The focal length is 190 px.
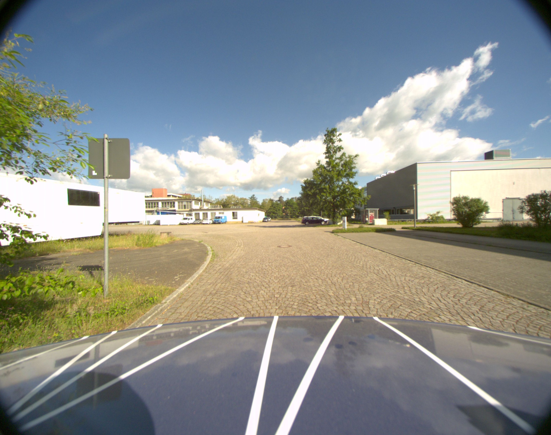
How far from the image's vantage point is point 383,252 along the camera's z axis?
8161mm

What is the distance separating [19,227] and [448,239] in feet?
71.5

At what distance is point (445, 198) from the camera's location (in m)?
27.3

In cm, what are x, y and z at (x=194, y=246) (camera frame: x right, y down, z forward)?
(-469, 156, 1112)

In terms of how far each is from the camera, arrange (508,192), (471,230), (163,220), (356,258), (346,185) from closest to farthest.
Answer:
(356,258), (471,230), (346,185), (508,192), (163,220)

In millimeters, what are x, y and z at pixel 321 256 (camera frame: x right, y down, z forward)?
(1758, 1452, 7646)

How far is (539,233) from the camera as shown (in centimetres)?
965

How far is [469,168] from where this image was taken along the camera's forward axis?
27.0 meters

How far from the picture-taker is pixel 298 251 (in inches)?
354

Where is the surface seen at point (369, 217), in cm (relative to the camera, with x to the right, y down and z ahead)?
(1366, -29, 2834)

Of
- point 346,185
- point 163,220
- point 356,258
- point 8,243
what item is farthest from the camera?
point 163,220

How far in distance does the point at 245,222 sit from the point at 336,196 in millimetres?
34433

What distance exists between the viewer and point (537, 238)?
9.23 metres

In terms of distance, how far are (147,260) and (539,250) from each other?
48.4 ft

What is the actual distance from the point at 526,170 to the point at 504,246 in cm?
3202

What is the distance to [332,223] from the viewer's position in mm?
32943

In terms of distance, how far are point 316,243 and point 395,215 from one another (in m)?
28.7

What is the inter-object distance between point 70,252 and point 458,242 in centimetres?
1928

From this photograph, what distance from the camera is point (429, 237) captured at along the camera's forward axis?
11932 millimetres

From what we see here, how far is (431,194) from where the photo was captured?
27.2 meters

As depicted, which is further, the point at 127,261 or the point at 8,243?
the point at 127,261

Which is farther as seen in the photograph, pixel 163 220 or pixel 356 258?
pixel 163 220
